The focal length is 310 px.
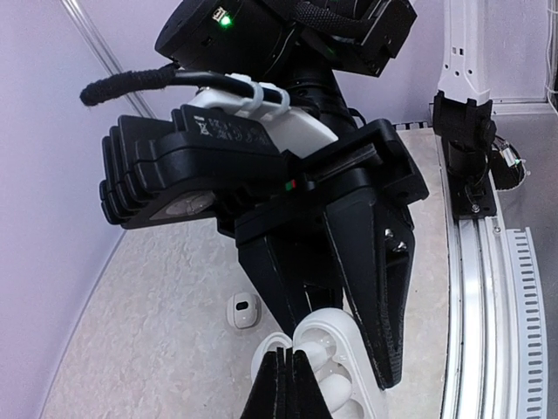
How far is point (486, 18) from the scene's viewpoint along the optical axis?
260 millimetres

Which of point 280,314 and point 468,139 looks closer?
point 280,314

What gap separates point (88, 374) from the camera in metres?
0.458

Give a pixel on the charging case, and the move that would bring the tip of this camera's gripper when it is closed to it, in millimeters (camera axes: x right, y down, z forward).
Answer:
(349, 367), offset (22, 2, -1)

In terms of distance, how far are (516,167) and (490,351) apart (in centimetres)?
30.9

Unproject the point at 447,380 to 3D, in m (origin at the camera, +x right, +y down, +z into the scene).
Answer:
(0.187, 0.190, 0.273)

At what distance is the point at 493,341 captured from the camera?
27.4cm

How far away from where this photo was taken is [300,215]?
0.427 ft

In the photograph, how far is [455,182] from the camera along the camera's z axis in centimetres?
43.1

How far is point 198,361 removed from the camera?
0.410m

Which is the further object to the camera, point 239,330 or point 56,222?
point 56,222

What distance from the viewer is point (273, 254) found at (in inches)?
5.41

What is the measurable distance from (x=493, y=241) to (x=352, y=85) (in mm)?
426

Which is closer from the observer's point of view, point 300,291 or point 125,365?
point 300,291

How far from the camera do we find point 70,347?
1.711 ft

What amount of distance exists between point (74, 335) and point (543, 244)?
87.9cm

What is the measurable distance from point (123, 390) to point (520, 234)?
2.172 ft

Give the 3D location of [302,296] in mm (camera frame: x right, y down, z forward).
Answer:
(10, 39, 136)
